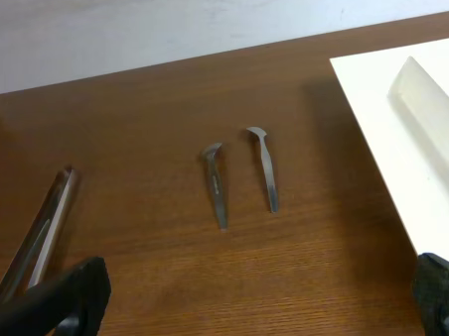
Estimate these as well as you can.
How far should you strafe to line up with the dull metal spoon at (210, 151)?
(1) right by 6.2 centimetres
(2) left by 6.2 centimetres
(2)
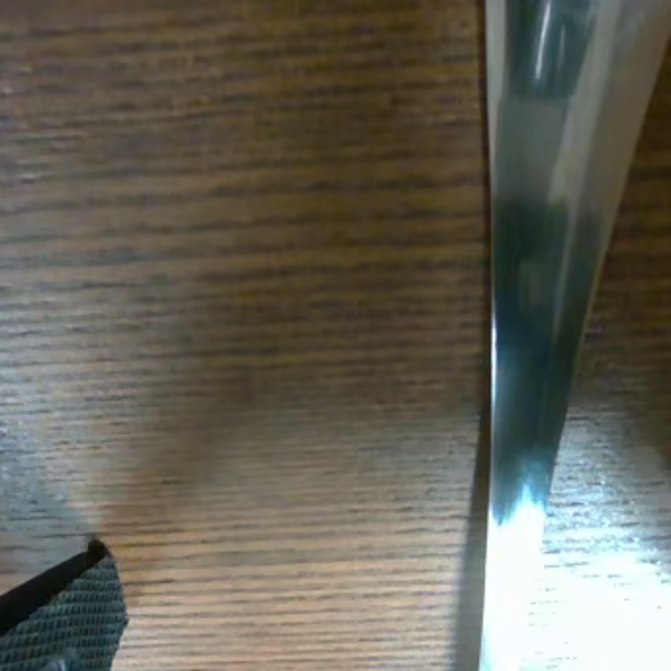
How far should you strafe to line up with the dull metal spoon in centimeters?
right by 1.6 centimetres
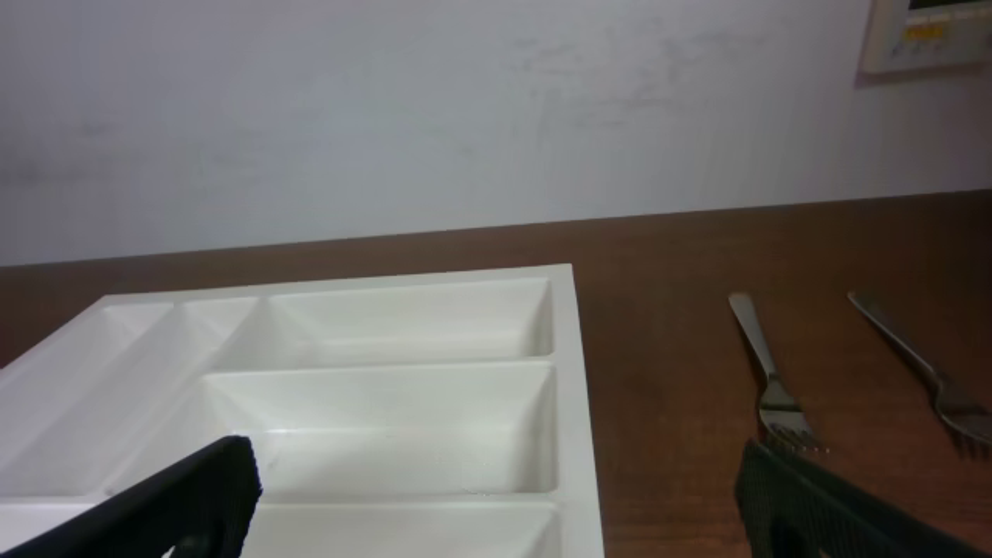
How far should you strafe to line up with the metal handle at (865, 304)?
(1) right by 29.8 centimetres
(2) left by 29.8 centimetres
(1)
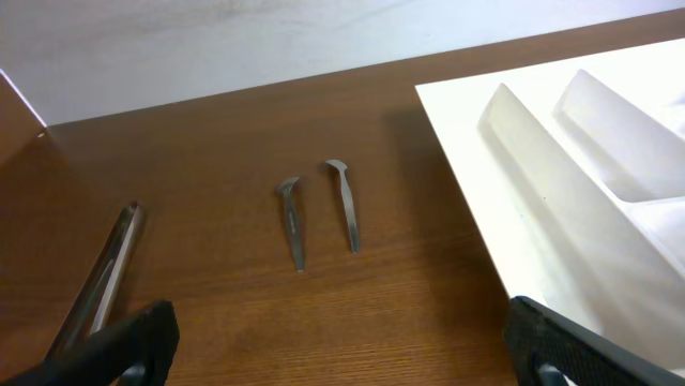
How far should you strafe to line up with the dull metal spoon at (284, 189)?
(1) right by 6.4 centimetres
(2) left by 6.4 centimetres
(2)
